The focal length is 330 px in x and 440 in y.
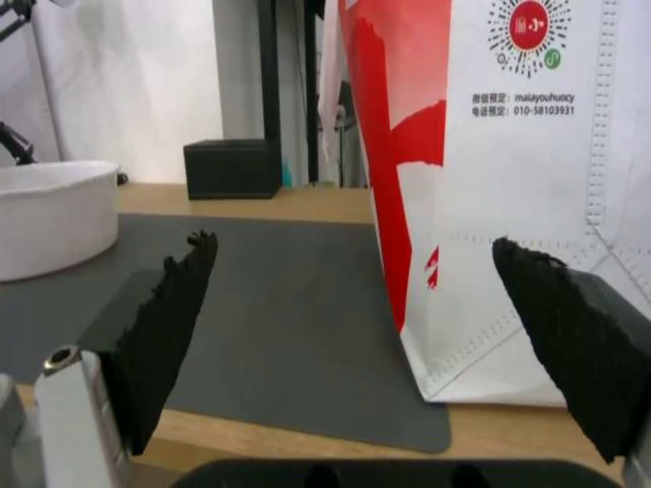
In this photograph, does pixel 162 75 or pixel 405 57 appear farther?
pixel 162 75

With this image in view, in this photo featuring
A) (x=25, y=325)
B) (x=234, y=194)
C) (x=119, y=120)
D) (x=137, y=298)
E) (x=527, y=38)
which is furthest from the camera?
(x=119, y=120)

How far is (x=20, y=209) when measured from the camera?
0.40 metres

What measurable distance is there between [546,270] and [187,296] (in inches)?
4.14

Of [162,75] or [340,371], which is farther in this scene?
[162,75]

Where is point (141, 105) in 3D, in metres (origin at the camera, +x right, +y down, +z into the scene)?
(-0.519, -0.287, 0.912)

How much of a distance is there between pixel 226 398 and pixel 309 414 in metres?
0.07

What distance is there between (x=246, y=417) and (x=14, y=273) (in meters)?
0.39

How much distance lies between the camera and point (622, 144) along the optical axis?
0.20m

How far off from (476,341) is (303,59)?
1.37 meters

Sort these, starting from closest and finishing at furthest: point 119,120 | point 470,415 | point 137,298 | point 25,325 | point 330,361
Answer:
point 137,298
point 470,415
point 330,361
point 25,325
point 119,120

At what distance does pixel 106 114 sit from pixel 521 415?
1.11 metres

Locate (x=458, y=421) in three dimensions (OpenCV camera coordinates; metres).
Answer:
(0.096, 0.098, 0.237)

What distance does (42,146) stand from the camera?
95.8cm

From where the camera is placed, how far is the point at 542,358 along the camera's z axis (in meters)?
0.10

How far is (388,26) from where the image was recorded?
23.9 cm

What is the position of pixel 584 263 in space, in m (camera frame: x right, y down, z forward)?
(0.167, 0.011, 0.210)

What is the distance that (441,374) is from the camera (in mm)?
242

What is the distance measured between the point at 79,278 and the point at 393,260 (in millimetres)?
427

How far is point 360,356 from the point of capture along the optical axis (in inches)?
11.68

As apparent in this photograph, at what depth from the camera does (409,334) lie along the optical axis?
0.26 metres

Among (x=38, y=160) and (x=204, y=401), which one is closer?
(x=204, y=401)

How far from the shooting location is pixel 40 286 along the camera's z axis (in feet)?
1.39
